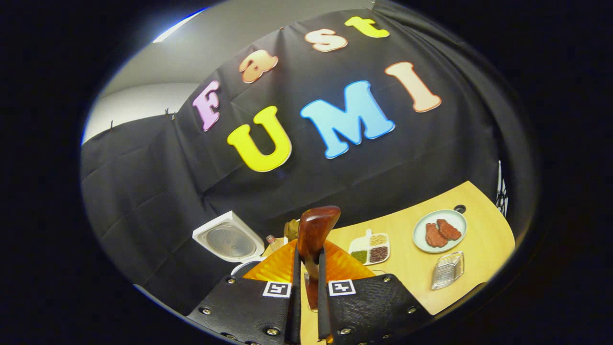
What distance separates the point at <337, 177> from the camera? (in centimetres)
About 70.3 centimetres.

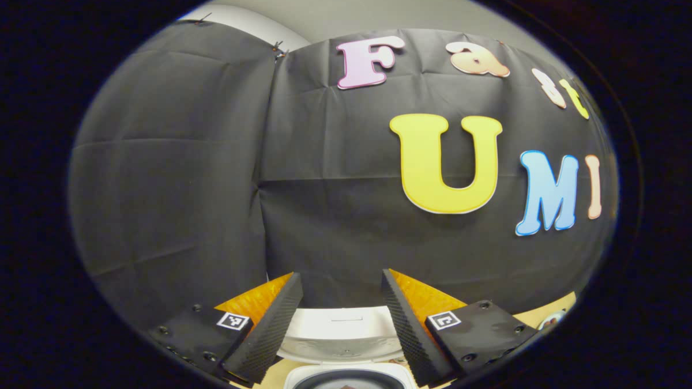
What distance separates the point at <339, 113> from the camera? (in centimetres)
About 62.1 centimetres.

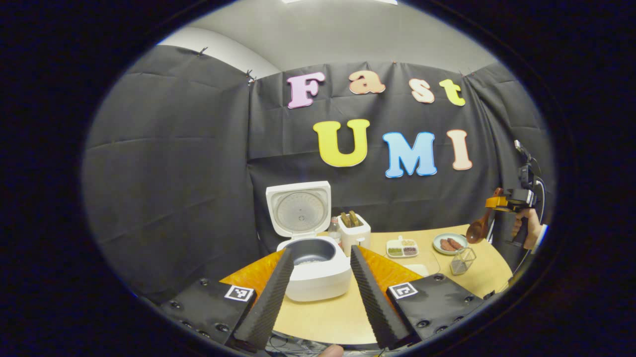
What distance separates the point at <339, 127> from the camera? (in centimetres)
About 96.7 centimetres.

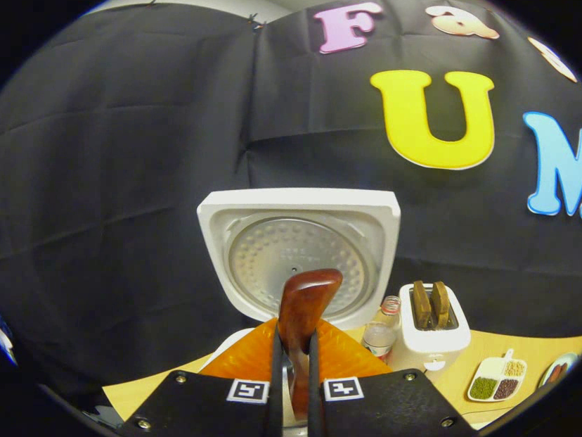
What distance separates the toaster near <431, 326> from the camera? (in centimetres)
About 27.6 centimetres.

